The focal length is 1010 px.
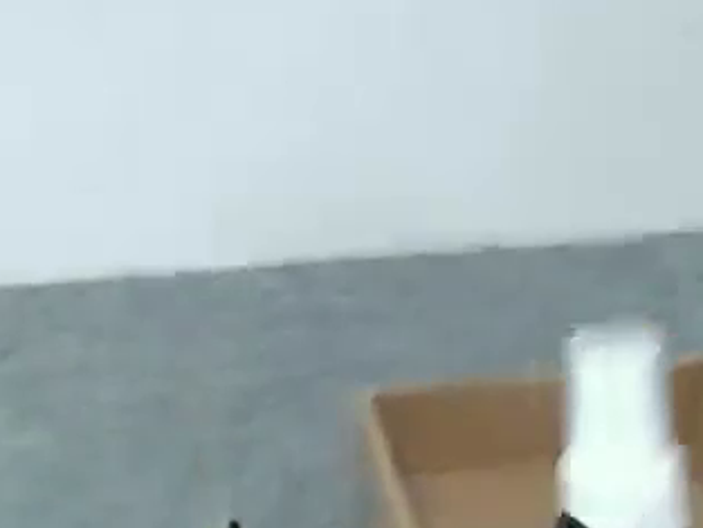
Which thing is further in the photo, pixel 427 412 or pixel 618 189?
pixel 618 189

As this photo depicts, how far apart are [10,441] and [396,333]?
0.187 meters

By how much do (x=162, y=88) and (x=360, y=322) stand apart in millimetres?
145

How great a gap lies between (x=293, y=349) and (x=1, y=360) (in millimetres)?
135

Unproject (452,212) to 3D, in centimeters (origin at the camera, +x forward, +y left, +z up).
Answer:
(55.3, -5.5, 2.8)

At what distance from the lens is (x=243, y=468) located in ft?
1.399

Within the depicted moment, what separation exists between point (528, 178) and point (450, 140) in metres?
0.052

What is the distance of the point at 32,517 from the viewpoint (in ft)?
1.320

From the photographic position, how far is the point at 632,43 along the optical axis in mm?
506

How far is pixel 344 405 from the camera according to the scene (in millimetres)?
458

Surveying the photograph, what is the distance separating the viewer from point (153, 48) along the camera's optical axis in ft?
1.573

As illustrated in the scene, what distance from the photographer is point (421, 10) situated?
1.582ft

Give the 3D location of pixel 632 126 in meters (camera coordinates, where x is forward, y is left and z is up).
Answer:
(0.533, -0.145, 0.070)

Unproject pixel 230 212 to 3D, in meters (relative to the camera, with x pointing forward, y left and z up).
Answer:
(0.537, 0.064, 0.027)

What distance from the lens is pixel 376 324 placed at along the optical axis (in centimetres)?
50.3

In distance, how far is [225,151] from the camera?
515mm

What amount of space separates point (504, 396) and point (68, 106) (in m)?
0.248

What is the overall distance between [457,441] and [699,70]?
0.773ft

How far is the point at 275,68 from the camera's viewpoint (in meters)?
0.490
